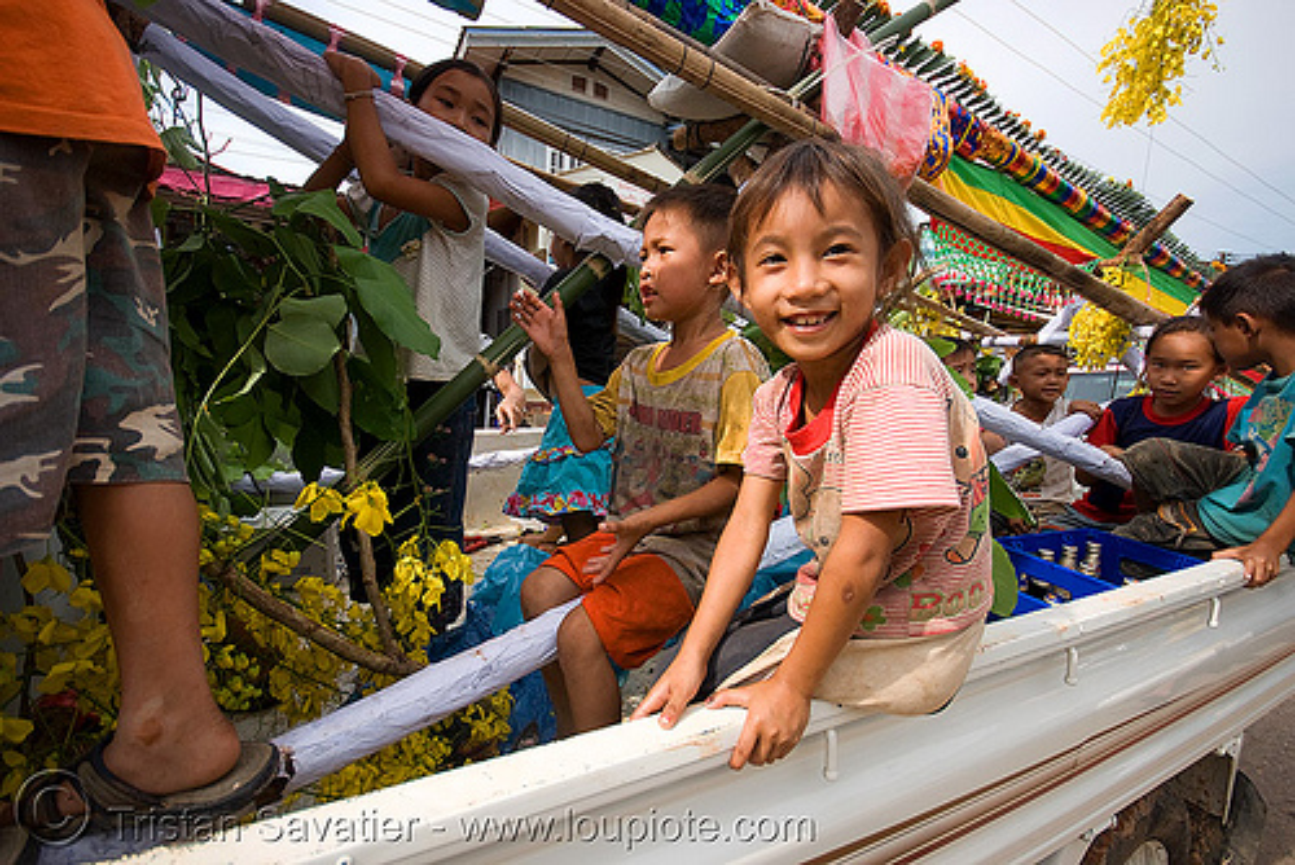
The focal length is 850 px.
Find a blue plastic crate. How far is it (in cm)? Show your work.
Pixel: (1112, 555)
Opposite edges: (1003, 547), (1197, 563)
Size in pixels = sqrt((1197 - 1003)^2 + (563 - 547)^2) = 195 px
Physical size ≈ 40.3 cm
Depth = focal length * physical size / size in pixels = 850 * 40.3 / 195 = 175.7 cm
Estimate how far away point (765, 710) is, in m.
0.78
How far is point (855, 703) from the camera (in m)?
0.84
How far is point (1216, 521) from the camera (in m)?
1.68
